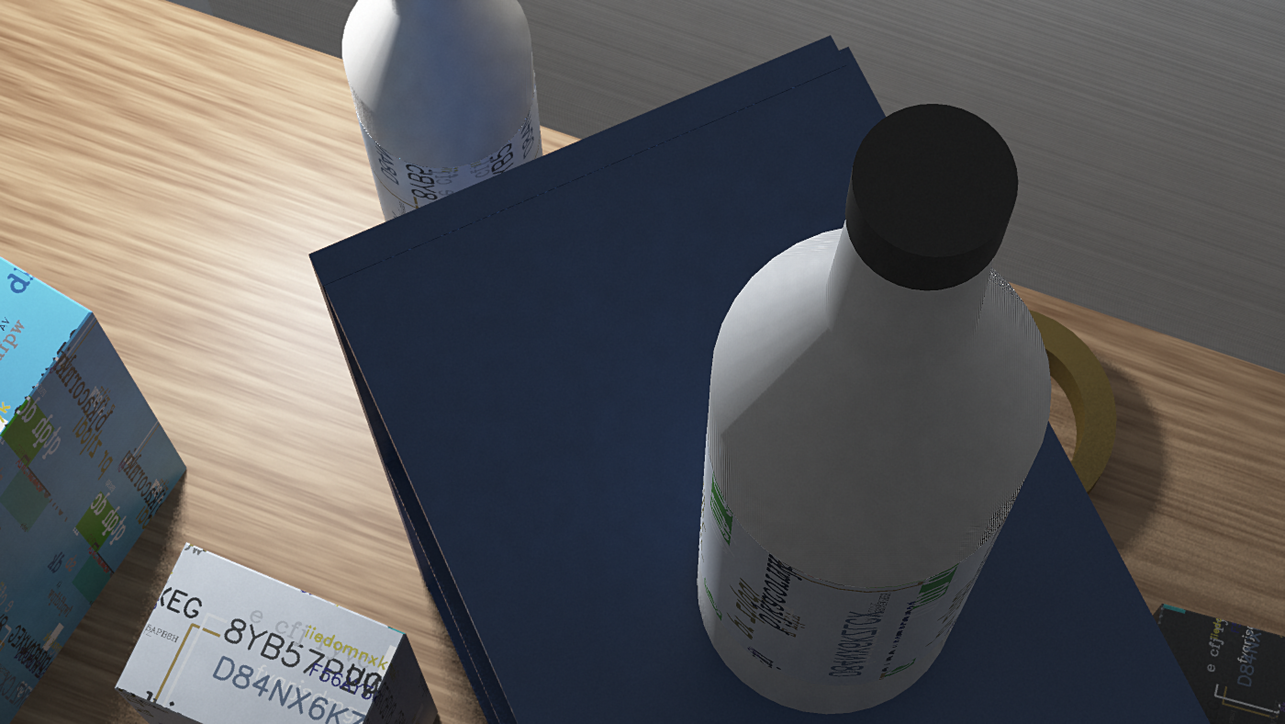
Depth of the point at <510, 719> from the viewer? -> ~91.9 cm
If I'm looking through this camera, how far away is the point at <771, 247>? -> ~77.7 cm
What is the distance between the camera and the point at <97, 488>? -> ~106.6 cm
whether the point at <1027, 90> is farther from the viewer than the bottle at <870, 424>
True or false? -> true
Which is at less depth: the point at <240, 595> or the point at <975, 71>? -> the point at <240, 595>
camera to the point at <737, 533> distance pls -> ~60.3 cm
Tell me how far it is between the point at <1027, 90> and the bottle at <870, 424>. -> ~95.8 cm
